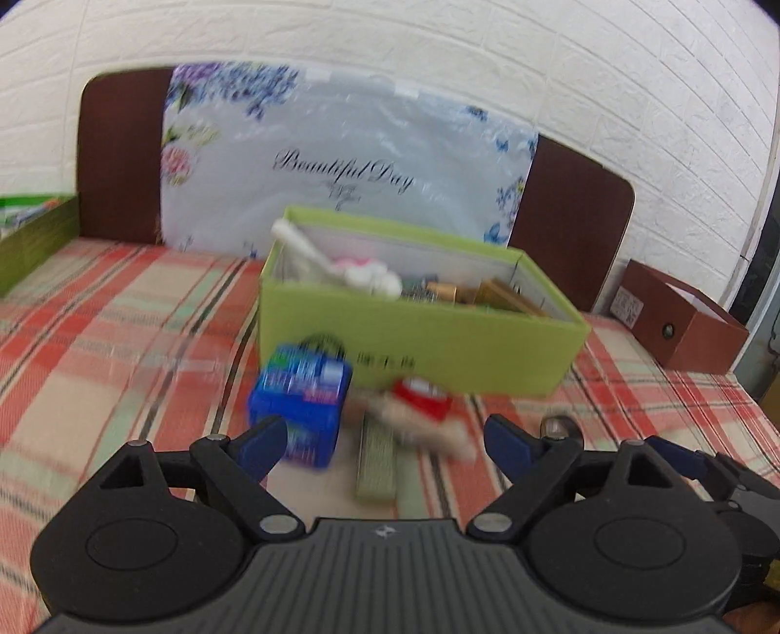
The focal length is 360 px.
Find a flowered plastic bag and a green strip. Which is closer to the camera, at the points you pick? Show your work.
Flowered plastic bag: pixel (341, 161), depth ≈ 39.9 cm
Green strip: pixel (376, 464), depth ≈ 20.7 cm
Comparison: 20.7 < 39.9
Closer: green strip
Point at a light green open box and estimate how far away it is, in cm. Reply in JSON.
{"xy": [415, 351], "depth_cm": 27.1}
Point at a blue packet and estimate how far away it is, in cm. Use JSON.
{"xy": [300, 400], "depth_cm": 19.5}
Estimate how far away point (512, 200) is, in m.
0.446
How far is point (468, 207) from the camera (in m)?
0.445
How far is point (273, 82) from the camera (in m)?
0.336
